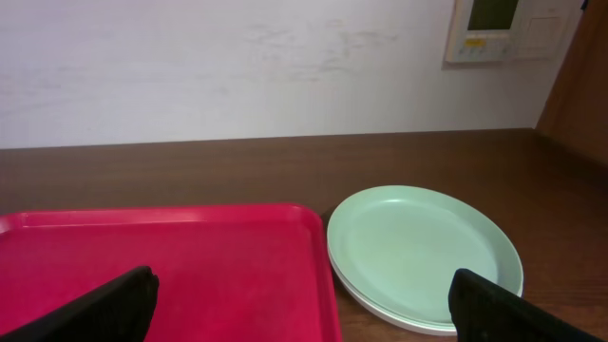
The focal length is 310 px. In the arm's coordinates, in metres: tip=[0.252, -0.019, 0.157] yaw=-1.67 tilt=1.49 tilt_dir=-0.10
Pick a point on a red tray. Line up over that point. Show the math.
Red tray: pixel (235, 256)
Where the gripper would land: below the image
Gap right in the image ≈ -0.075 m
Gap up in the image ≈ 0.180 m
Image right, in the arm's axes = (cos(yaw), sin(yaw)) = (cos(-1.67), sin(-1.67)) = (-0.099, -0.995)
Image up, in the arm's axes = (-sin(yaw), cos(yaw)) = (0.995, -0.099)
Move = gap right × image right + gap up × image up = -0.075 × (-0.099, -0.995) + 0.180 × (0.995, -0.099) = (0.187, 0.057) m
New position = tip + move = (0.252, -0.019) + (0.187, 0.057) = (0.439, 0.038) m
Distance to move = √(0.187² + 0.057²) = 0.195 m
Lined up to begin with (within 0.02 m)? 0.195 ≥ 0.02, so no
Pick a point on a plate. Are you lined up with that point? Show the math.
Plate: pixel (408, 234)
Where the gripper would land: below the image
Gap right in the image ≈ 0.121 m
Gap up in the image ≈ 0.209 m
Image right, in the arm's axes = (cos(yaw), sin(yaw)) = (cos(-1.67), sin(-1.67)) = (-0.099, -0.995)
Image up, in the arm's axes = (-sin(yaw), cos(yaw)) = (0.995, -0.099)
Move = gap right × image right + gap up × image up = 0.121 × (-0.099, -0.995) + 0.209 × (0.995, -0.099) = (0.196, -0.141) m
New position = tip + move = (0.252, -0.019) + (0.196, -0.141) = (0.448, -0.160) m
Distance to move = √(0.196² + (-0.141)²) = 0.241 m
Lined up (within 0.02 m)? 0.241 ≥ 0.02, so no
